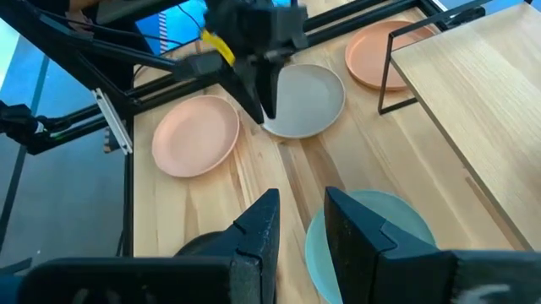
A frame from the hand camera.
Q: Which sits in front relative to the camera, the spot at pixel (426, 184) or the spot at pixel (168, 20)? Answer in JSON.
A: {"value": "spot at pixel (426, 184)"}
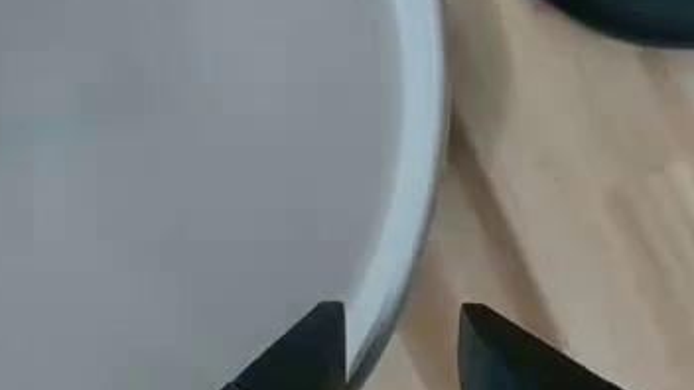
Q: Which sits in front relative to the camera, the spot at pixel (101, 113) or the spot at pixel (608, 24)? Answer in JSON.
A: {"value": "spot at pixel (101, 113)"}
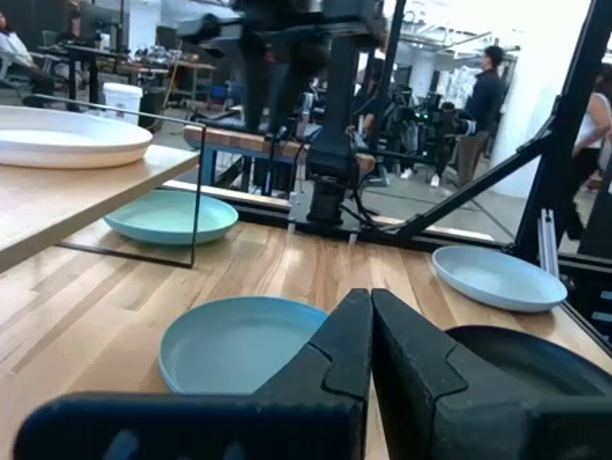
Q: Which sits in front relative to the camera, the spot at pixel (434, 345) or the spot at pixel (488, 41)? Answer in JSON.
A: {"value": "spot at pixel (434, 345)"}
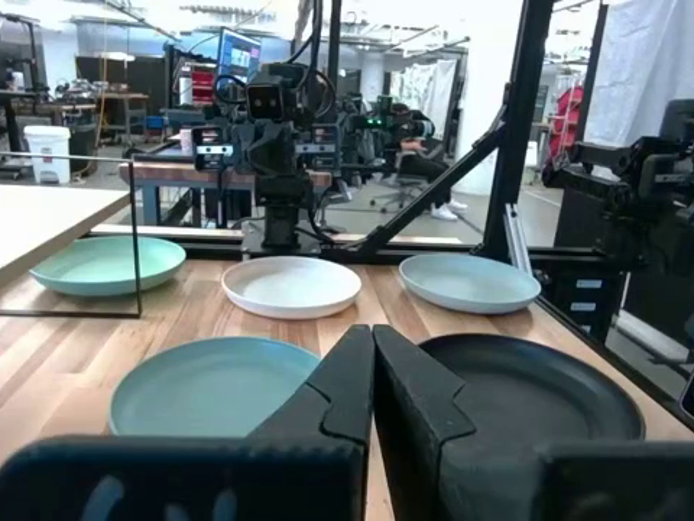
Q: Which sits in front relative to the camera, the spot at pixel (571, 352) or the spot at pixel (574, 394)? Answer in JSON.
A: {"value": "spot at pixel (574, 394)"}
